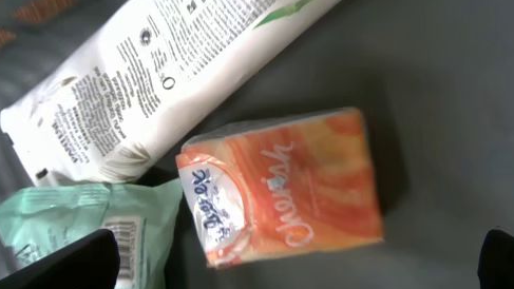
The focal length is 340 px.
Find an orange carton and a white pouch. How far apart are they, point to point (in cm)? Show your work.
Orange carton: pixel (287, 187), depth ≈ 13.3 cm
White pouch: pixel (175, 44), depth ≈ 13.2 cm
Difference across the image ≈ 7.0 cm
Depth difference = 13.3 - 13.2 = 0.1 cm
Distance = √(difference across the image² + depth difference²) = √(7.0² + 0.1²) = 7.0 cm
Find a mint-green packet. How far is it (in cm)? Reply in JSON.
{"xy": [77, 216], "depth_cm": 15.2}
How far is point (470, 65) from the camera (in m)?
0.146
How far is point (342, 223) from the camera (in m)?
0.132
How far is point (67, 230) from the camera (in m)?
0.150
